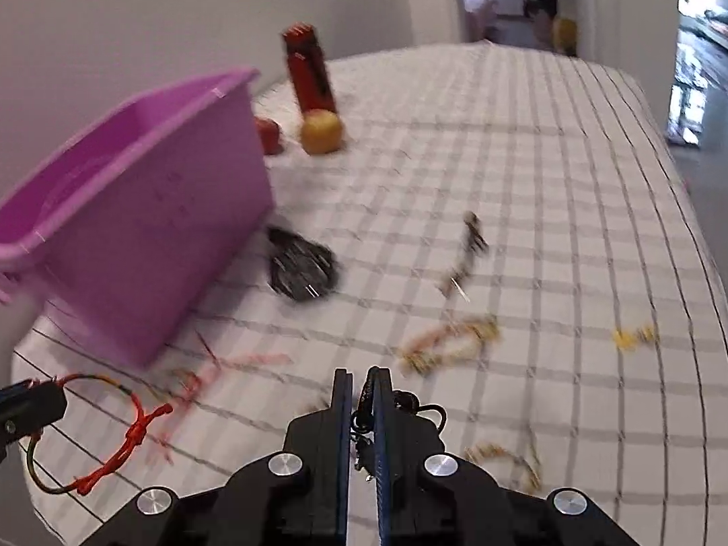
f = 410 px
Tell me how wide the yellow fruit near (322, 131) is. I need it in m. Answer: around 0.067 m
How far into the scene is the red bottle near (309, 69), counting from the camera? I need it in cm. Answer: around 66.5 cm
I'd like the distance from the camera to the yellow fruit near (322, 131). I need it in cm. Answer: around 58.5 cm
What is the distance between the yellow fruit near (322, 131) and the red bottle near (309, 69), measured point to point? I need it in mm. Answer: around 181 mm
